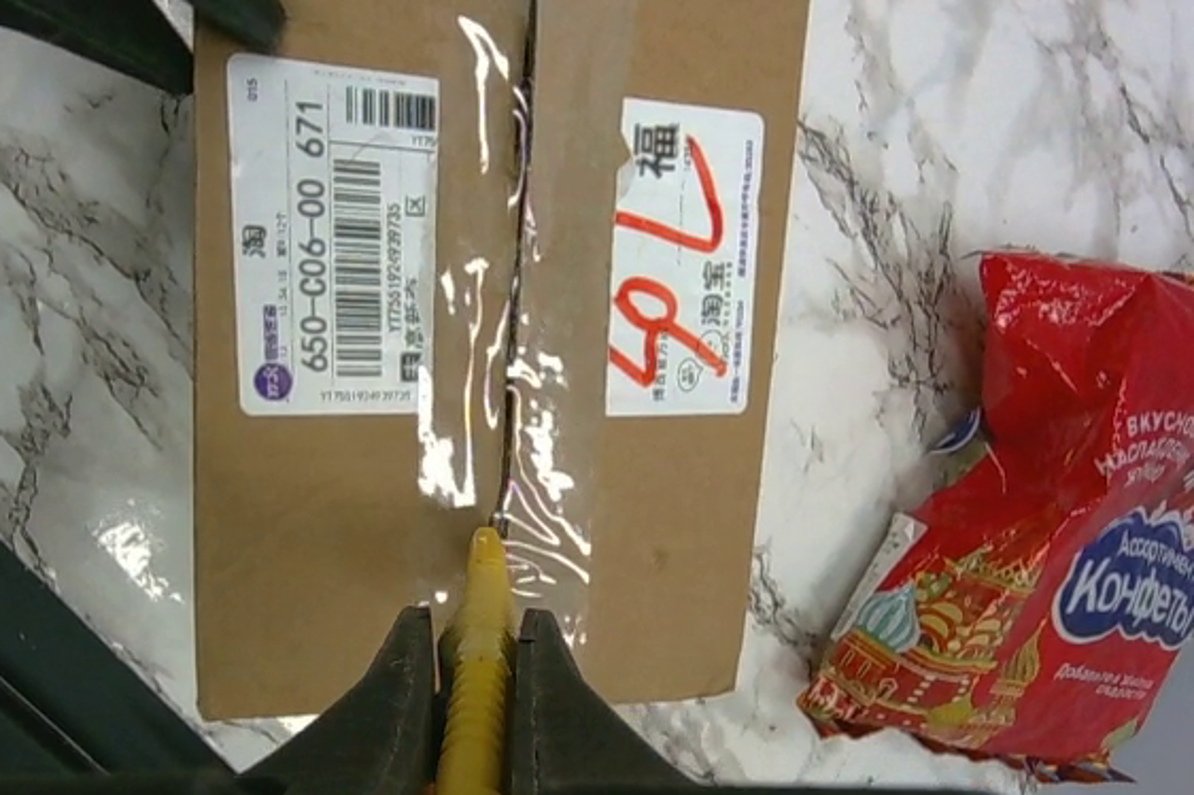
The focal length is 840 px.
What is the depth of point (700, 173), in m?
0.21
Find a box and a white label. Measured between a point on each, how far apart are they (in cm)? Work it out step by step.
Box: pixel (355, 254), depth ≈ 18.6 cm
White label: pixel (332, 143), depth ≈ 17.9 cm
Gap across the image ≈ 2.2 cm
Depth gap = 18.6 - 17.9 = 0.7 cm
Straight-line distance = √(gap across the image² + depth gap²) = √(2.2² + 0.7²) = 2.3 cm
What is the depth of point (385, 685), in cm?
10.4
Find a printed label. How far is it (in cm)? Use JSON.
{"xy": [1131, 583], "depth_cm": 34.8}
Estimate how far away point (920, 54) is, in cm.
33.0
